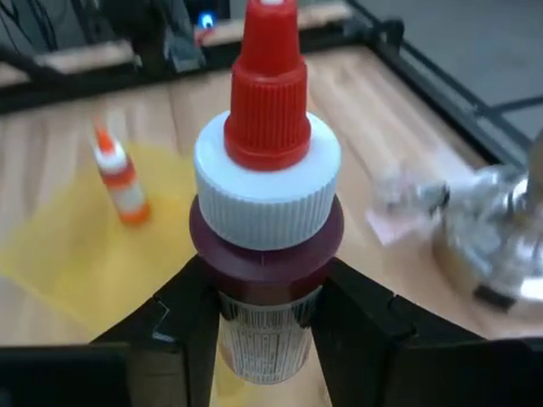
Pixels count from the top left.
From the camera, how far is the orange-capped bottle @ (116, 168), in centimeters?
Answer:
36.1 centimeters
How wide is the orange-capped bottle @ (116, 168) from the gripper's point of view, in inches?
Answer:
1.2 inches
